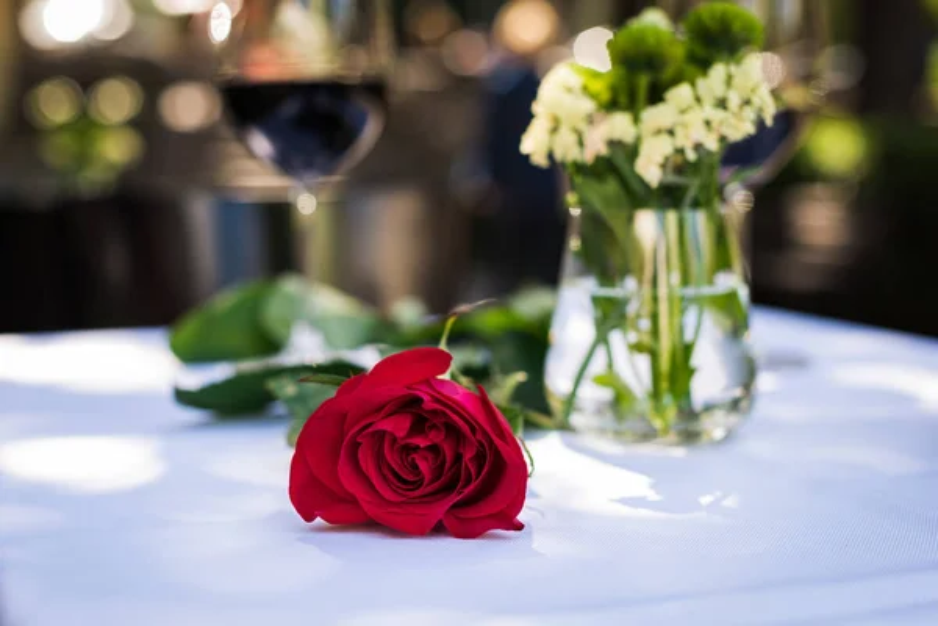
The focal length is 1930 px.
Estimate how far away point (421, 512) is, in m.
0.651
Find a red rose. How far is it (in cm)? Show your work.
Location: (408, 454)
Edge pixels: (299, 442), (524, 464)
Span in the image = √((524 − 299)² + (464 − 442)²) = 226 px
True span ≈ 7.7 cm
Distance = focal length × true span ÷ span in the image = 1930 × 7.7 ÷ 226 = 65.8 cm
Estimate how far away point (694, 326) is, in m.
0.767
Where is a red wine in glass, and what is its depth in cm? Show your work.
Location: (308, 122)
Edge pixels: (229, 118), (383, 125)
Span in the image = √((383 − 229)² + (125 − 118)²) = 154 px
True span ≈ 7.6 cm
Distance = focal length × true span ÷ span in the image = 1930 × 7.6 ÷ 154 = 95.2 cm
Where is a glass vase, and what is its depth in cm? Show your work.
Location: (652, 326)
Edge pixels: (652, 210), (652, 438)
Span in the image = 438 − 210 = 228 px
True span ≈ 9.1 cm
Distance = focal length × true span ÷ span in the image = 1930 × 9.1 ÷ 228 = 77.0 cm
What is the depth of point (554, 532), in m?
0.661
